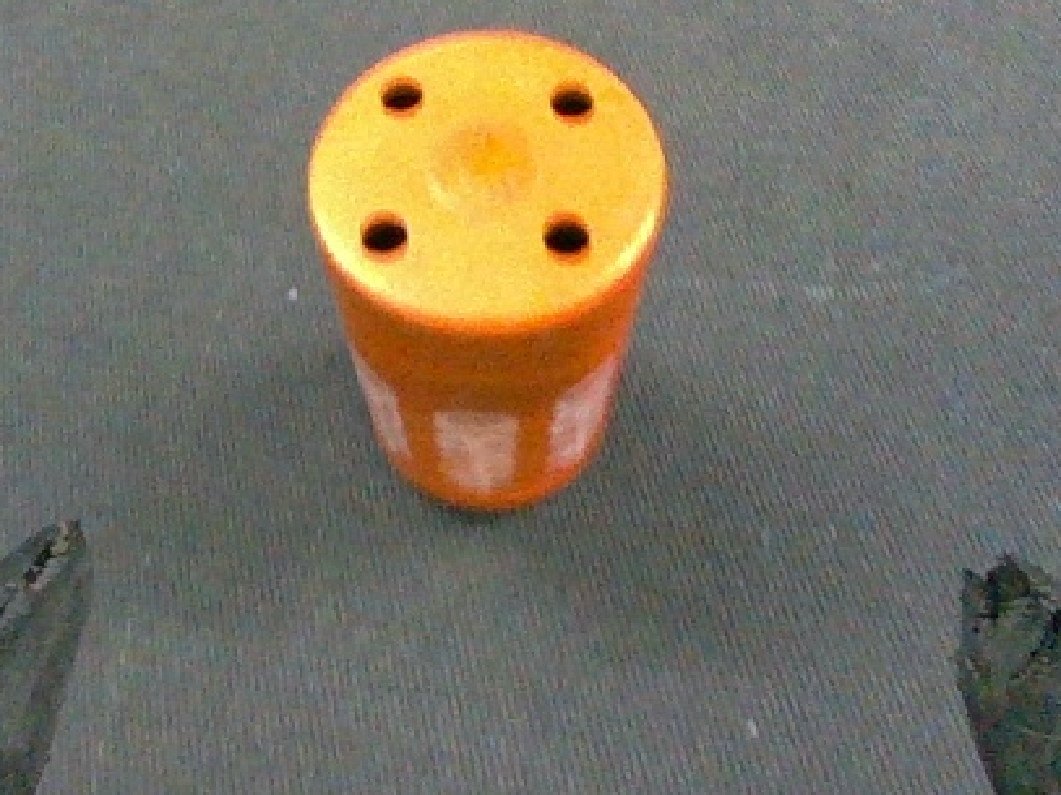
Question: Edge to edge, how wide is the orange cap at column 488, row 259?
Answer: 4cm.

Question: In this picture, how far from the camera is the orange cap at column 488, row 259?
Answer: 12cm.

